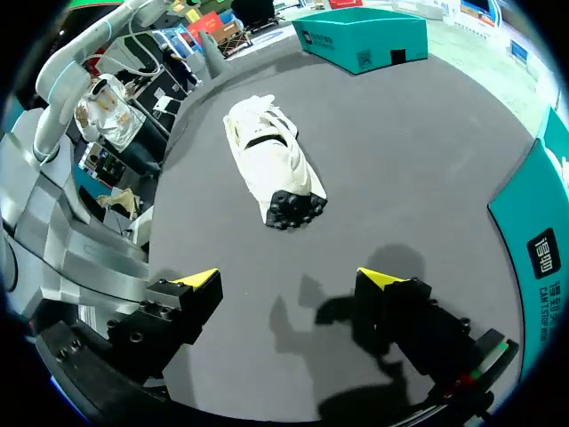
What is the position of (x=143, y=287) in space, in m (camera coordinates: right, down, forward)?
(-0.552, 0.317, 0.507)

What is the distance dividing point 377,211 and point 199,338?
12.53 inches

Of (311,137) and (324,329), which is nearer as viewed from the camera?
(324,329)

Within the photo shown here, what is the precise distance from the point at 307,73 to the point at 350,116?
25.5 centimetres

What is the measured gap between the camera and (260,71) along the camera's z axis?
56.6cm

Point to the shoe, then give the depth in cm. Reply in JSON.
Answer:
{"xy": [272, 160], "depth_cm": 19.0}

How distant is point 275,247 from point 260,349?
0.460 ft

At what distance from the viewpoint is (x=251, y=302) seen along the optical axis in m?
0.220

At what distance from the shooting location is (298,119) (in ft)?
1.148

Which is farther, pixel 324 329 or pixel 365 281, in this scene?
pixel 324 329

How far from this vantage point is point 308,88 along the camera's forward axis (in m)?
0.395

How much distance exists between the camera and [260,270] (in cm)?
23.7

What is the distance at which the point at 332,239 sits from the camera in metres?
0.224

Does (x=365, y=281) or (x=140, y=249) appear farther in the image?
(x=140, y=249)

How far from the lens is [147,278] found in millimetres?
524

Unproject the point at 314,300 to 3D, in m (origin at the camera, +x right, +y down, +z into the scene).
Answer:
(0.030, 0.111, 0.197)

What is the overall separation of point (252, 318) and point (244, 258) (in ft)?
0.279

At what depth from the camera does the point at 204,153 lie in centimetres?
41.9
